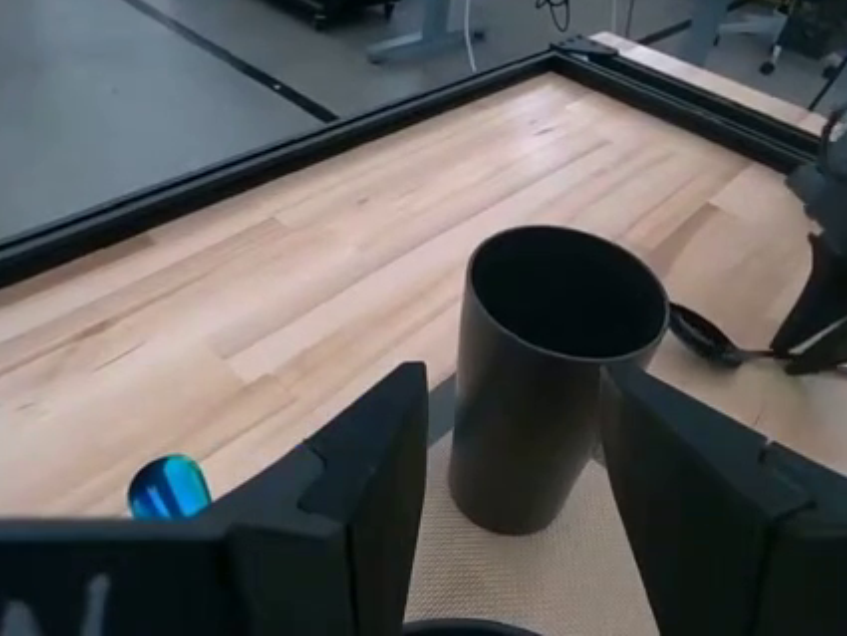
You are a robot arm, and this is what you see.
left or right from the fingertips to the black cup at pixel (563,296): right
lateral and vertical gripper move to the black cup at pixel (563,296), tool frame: right 0.035 m, down 0.047 m
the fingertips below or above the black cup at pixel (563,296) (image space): below
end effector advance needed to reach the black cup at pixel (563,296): 0.169 m
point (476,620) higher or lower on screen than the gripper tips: lower
